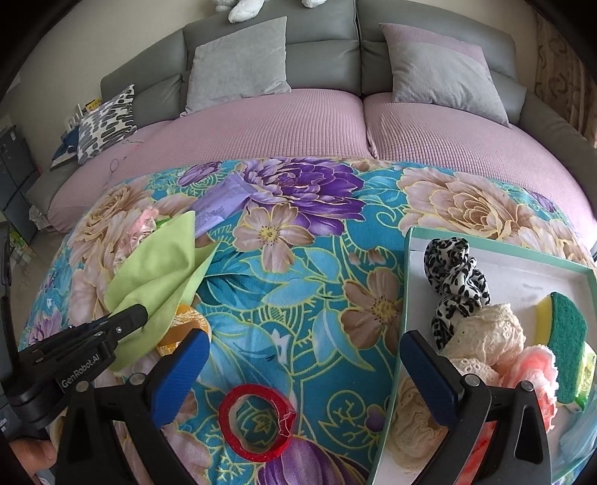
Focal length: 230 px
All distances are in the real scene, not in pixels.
The distance separating point (399, 249) and point (268, 307) is roughly 12.8 cm.
Judging by eye, point (399, 249) is 19.9 cm from the camera.
Of point (409, 423) and point (319, 202), the camera is closer to point (409, 423).
